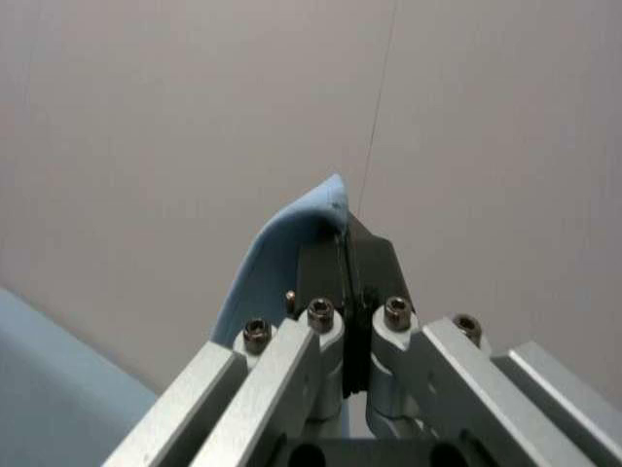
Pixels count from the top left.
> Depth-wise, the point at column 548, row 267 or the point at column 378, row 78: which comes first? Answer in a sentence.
Looking at the point at column 548, row 267 and the point at column 378, row 78, what sits nearer the lens is the point at column 548, row 267.
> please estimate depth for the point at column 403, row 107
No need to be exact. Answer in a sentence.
The camera is separated from the point at column 403, row 107 by 58 cm.
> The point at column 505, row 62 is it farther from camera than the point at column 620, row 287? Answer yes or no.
yes
